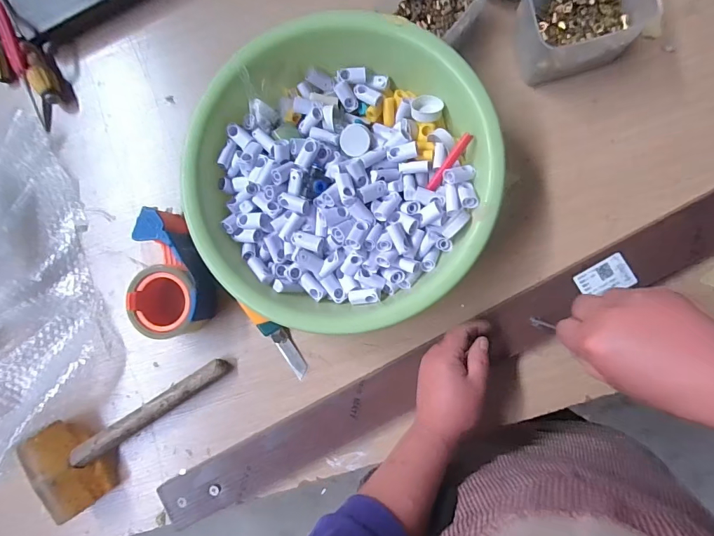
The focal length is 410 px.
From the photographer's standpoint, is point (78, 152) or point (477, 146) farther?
point (78, 152)

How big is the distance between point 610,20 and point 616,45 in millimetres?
38

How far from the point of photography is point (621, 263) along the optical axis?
0.489 m

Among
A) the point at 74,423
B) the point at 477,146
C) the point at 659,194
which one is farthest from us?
the point at 74,423

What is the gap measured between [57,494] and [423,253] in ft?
1.767

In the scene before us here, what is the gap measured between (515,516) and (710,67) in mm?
570

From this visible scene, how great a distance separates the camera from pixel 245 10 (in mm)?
592

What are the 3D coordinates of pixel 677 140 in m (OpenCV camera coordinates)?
(0.385, -0.153, 0.497)

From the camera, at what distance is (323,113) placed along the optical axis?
476 mm

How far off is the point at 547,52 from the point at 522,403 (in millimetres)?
410

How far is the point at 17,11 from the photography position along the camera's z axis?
0.583 m

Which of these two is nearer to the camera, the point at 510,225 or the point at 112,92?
the point at 510,225

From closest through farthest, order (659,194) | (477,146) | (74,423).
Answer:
1. (477,146)
2. (659,194)
3. (74,423)

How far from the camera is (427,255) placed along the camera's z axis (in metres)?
0.465

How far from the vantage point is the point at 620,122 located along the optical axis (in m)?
0.512

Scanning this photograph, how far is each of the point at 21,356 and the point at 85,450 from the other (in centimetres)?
17.0

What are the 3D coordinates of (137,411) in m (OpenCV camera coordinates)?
(-0.285, 0.186, 0.536)

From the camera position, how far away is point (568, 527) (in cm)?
24.7

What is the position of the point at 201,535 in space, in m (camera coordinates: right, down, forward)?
(-0.508, 0.875, 1.354)

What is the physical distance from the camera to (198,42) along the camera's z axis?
596 mm

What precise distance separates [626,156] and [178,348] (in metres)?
0.626

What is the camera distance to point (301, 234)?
0.460 metres

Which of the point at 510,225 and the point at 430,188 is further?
the point at 510,225
